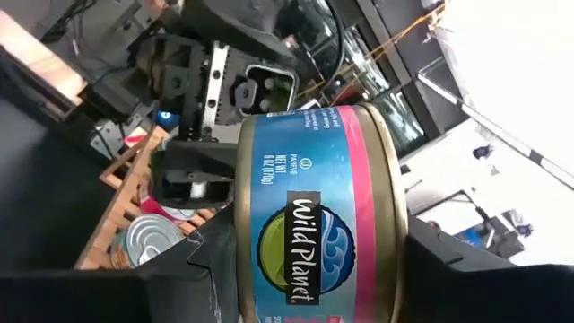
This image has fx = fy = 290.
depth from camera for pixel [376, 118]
0.090 m.

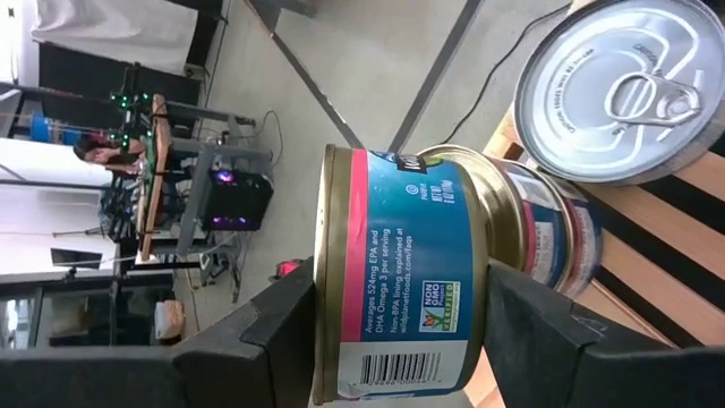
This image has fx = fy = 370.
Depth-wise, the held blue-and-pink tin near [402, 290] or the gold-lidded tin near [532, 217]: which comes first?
The held blue-and-pink tin.

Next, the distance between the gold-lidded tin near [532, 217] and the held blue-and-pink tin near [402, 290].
0.082 m.

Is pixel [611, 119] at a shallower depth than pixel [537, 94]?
Yes.

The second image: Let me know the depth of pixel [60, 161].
3.300 m.

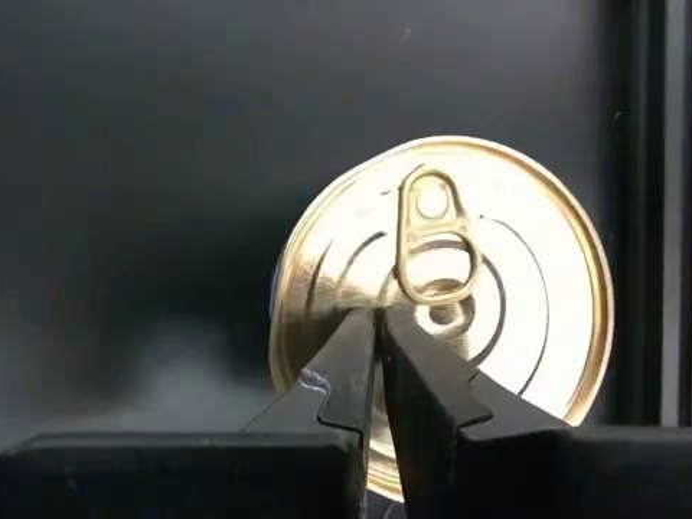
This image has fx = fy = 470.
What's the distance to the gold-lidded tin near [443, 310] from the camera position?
0.107 m.

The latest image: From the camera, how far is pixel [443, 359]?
0.079 m.

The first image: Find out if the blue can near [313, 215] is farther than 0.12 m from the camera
No.

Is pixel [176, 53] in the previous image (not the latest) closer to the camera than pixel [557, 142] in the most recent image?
No.

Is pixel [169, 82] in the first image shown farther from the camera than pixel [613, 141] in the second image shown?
Yes.

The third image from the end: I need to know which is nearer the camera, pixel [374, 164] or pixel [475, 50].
Pixel [374, 164].

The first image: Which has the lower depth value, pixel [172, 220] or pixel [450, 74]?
Pixel [172, 220].

